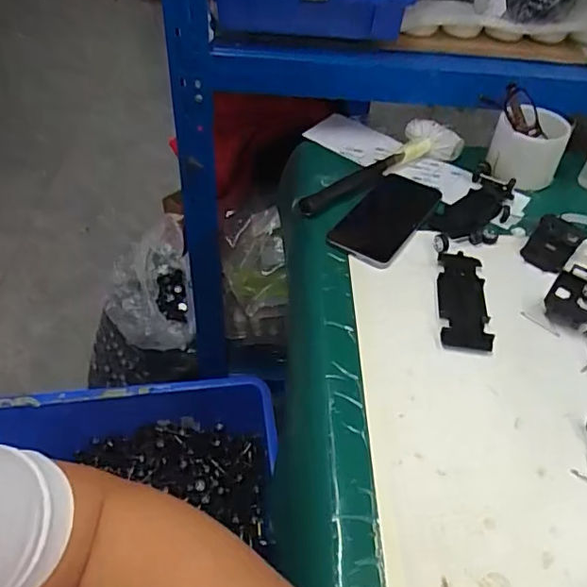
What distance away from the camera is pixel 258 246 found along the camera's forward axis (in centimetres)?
88.8

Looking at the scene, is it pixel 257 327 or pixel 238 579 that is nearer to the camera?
pixel 238 579

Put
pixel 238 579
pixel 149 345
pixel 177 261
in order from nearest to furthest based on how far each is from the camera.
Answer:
pixel 238 579
pixel 149 345
pixel 177 261

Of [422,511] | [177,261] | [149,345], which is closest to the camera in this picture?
[422,511]

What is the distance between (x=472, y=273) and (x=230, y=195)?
505 mm

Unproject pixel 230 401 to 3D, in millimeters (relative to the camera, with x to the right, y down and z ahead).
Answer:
(-112, 194, 1008)

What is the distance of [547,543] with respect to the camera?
376mm

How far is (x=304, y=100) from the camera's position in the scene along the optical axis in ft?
2.400

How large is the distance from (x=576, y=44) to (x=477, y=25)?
5.45 inches

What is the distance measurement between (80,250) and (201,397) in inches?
36.06

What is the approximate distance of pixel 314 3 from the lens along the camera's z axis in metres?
0.634

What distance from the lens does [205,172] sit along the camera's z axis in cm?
77.5

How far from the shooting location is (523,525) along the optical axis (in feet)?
1.262

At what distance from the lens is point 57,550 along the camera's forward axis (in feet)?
0.925

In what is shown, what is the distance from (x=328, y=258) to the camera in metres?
0.584

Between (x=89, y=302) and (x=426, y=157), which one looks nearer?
(x=426, y=157)

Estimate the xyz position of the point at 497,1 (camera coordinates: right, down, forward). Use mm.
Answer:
(274, -391, 721)

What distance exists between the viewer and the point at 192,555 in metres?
0.291

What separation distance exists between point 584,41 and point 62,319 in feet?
4.460

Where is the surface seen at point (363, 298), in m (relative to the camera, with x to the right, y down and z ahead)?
(0.067, 0.005, 0.523)

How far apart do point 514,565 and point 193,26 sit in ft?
2.150

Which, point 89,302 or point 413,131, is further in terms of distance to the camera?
point 89,302

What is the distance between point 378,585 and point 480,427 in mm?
152
